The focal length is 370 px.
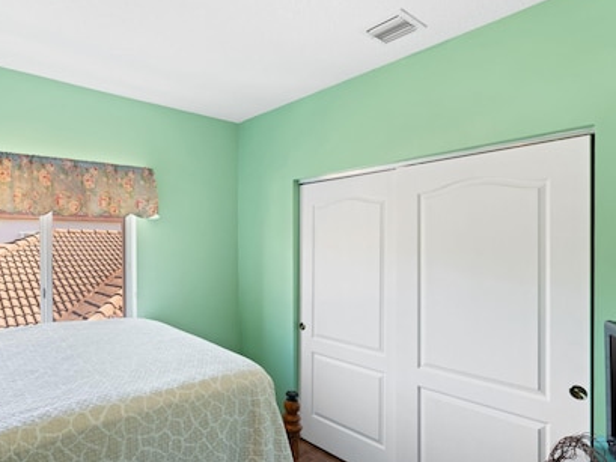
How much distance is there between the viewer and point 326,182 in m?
2.76

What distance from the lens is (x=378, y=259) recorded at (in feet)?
7.97

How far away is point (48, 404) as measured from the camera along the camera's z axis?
1.06 meters

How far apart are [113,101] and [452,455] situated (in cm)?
314

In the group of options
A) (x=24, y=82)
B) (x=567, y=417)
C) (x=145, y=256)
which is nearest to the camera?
(x=567, y=417)

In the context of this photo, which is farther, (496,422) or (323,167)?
(323,167)

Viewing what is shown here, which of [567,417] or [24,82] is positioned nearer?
[567,417]

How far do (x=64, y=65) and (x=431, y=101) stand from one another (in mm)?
2199

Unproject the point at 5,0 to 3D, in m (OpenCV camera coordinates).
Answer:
(-1.38, -1.05, 1.52)

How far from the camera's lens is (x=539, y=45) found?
1934 mm

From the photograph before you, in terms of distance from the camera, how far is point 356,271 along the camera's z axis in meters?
2.54

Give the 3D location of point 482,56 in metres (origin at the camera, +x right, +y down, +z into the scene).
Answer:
(0.82, -0.85, 2.09)

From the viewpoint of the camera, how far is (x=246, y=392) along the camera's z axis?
1.43m

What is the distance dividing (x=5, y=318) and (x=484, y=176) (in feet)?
9.83

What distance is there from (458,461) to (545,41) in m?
2.06

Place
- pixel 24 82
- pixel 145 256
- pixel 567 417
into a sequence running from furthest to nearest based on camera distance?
pixel 145 256 > pixel 24 82 > pixel 567 417

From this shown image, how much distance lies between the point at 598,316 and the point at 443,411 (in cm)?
85

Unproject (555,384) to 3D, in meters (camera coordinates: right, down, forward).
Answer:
(1.05, 0.69, 1.80)

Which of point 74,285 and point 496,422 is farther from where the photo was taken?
point 74,285

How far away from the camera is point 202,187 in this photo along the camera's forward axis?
3109 mm

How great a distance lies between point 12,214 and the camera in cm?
212

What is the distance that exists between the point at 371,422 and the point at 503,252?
4.32 ft

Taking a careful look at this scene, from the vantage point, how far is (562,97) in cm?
186
